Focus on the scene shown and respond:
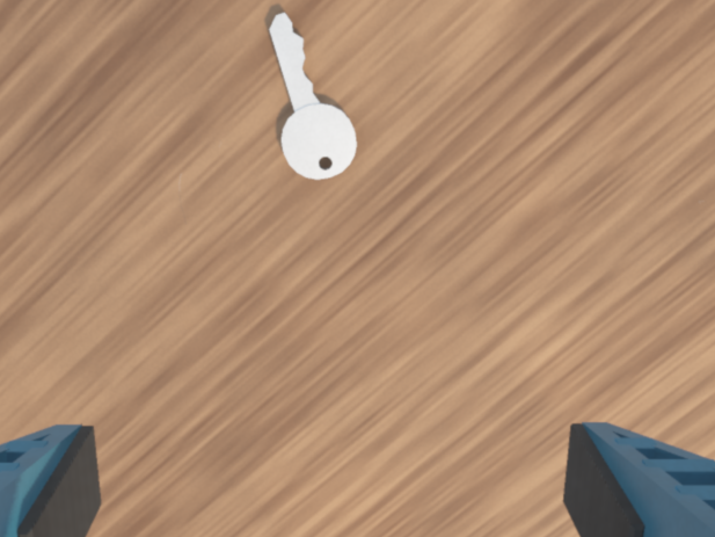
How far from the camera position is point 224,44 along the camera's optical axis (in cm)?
21.2

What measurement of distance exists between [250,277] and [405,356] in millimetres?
53

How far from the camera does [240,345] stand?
0.237 meters

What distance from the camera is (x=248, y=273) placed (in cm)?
23.1

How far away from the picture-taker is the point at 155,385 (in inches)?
9.48

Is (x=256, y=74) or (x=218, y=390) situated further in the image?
(x=218, y=390)

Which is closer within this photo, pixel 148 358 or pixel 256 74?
pixel 256 74

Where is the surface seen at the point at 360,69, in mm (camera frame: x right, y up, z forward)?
(1, 55, 215)

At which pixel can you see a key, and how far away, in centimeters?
[311,116], 21.5 centimeters

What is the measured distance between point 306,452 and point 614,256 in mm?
113

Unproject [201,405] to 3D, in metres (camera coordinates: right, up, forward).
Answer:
(-0.049, -0.043, 0.243)

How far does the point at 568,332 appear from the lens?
0.782 feet

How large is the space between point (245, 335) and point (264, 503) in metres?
0.059

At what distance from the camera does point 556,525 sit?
0.258 metres

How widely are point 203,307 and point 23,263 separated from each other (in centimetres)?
5.4

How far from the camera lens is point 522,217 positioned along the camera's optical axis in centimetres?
22.8

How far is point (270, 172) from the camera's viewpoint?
222mm
